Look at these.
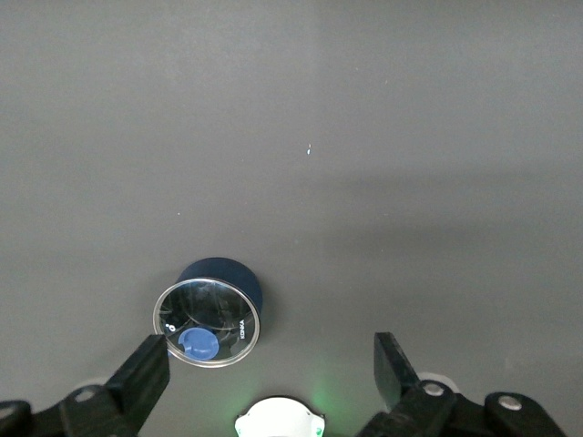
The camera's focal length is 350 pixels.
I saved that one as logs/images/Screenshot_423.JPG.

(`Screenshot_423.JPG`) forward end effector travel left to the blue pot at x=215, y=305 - 383 mm
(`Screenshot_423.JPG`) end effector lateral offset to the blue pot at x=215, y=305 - Left: 115 mm
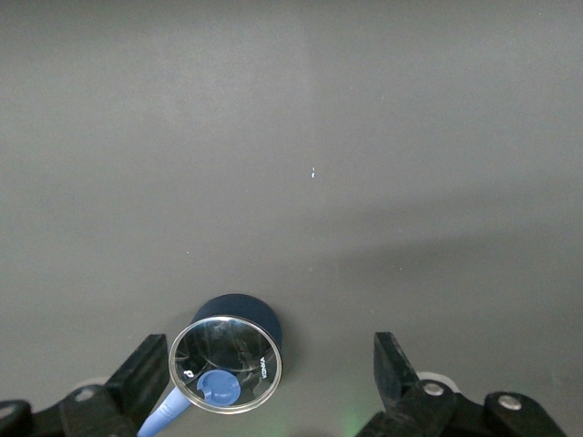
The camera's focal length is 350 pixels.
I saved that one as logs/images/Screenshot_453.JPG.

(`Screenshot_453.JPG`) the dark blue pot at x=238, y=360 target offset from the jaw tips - Left: 75 mm, down: 176 mm, forward: 350 mm
